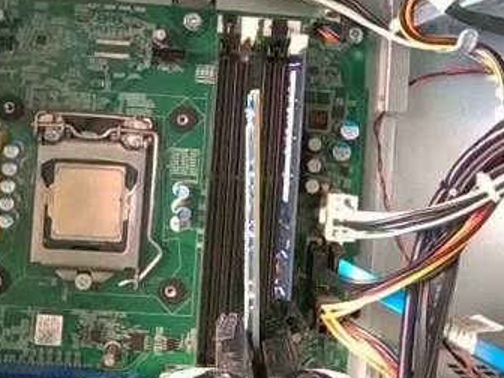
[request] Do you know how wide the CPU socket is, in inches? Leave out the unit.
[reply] 1.9
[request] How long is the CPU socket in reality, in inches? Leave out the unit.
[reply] 2.8
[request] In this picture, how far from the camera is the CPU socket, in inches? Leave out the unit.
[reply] 10.0
